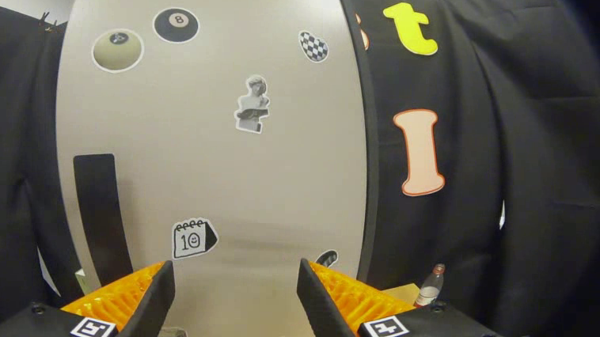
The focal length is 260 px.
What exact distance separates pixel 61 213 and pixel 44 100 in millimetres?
433

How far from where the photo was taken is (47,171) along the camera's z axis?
20.26 inches

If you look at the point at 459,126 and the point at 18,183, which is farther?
the point at 459,126

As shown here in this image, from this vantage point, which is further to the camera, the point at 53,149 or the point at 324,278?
the point at 53,149

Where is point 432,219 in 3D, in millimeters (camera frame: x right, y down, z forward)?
(449, 189, 767)

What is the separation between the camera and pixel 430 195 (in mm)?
763

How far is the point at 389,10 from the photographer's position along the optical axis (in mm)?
727

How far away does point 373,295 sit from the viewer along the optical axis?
0.111 meters

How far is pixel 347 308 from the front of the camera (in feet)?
0.333

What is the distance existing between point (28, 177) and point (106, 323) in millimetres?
848

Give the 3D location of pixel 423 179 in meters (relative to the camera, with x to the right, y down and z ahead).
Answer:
(0.398, 0.039, 0.760)

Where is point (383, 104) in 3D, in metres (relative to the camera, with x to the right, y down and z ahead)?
(0.261, -0.214, 0.739)

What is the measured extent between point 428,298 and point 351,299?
0.630 meters

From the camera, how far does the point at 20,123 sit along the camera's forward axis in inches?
16.89

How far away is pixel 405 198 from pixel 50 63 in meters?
1.265

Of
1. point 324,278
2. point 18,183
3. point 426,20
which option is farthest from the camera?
point 426,20

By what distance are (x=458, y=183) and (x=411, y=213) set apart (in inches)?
8.08

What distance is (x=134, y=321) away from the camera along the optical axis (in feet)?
0.233

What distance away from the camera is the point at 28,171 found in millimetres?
460

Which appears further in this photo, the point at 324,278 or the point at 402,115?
the point at 402,115

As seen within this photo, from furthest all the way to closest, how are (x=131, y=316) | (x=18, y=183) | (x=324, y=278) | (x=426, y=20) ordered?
(x=426, y=20) > (x=18, y=183) > (x=324, y=278) > (x=131, y=316)

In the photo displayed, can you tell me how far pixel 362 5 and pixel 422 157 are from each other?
2.026ft

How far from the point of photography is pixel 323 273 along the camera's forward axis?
13.8 cm
